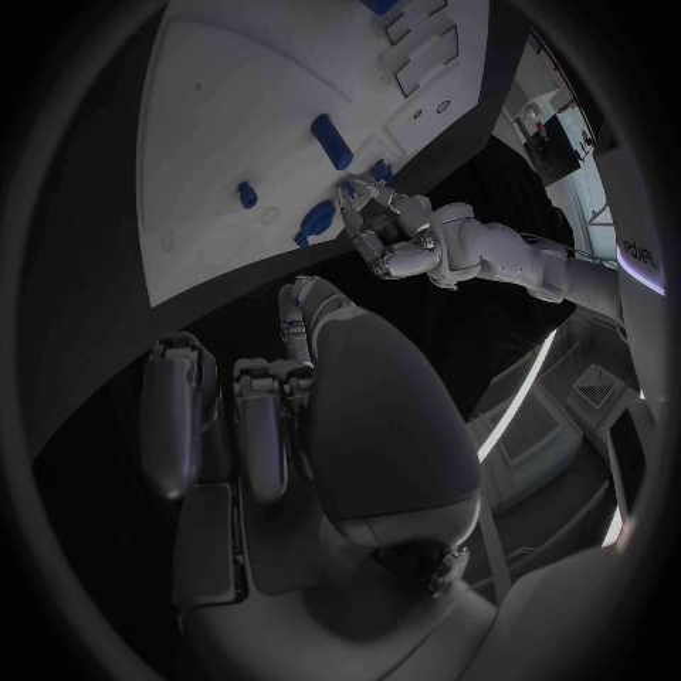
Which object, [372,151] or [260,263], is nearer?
[372,151]

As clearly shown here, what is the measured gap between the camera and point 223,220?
150 millimetres

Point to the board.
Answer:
(241, 115)

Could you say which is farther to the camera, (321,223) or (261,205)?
(321,223)

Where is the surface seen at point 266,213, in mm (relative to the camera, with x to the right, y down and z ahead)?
(-79, -115, 189)

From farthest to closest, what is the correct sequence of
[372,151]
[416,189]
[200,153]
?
1. [416,189]
2. [372,151]
3. [200,153]

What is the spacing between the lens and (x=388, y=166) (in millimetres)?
251

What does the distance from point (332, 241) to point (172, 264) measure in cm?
38.9

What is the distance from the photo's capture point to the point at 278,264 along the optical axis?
358mm

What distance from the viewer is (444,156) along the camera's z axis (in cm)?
35.3

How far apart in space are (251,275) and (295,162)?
21.0cm

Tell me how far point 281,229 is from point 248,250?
5.1cm

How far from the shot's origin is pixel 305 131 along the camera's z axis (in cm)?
11.0

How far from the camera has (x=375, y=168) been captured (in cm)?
22.8

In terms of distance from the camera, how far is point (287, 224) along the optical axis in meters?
0.243

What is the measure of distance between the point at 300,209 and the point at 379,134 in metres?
0.128

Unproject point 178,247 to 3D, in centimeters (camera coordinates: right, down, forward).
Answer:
(-14.1, -6.6, 12.8)

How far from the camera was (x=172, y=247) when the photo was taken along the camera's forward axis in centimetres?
12.2
